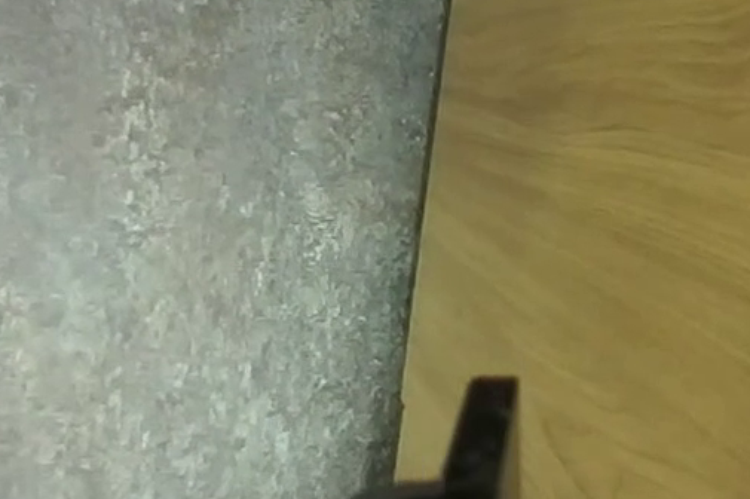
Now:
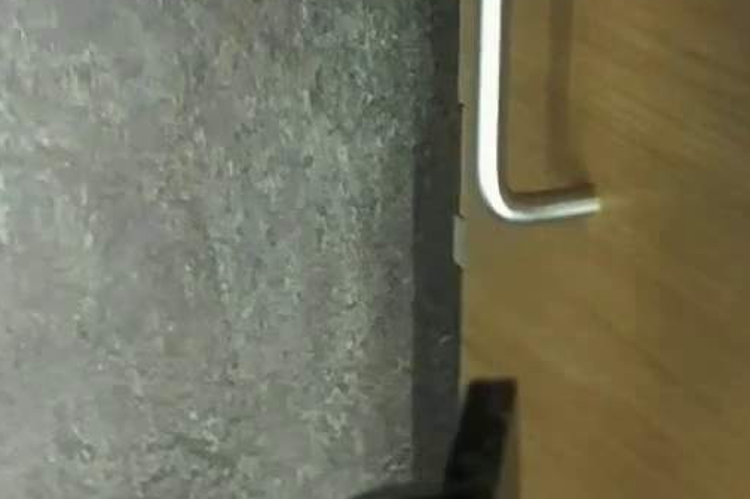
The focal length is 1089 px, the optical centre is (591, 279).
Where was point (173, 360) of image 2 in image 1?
out of view
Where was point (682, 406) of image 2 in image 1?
out of view
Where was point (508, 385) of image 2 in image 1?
on the gripper
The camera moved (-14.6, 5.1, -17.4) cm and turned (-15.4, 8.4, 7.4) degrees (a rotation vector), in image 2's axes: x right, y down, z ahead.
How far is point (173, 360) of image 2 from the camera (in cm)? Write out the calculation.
Same point in image 1: out of view, so can't triangulate
Estimated depth: about 105.3 cm
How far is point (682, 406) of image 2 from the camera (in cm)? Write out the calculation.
Same point in image 1: out of view, so can't triangulate
Estimated depth: about 25.3 cm
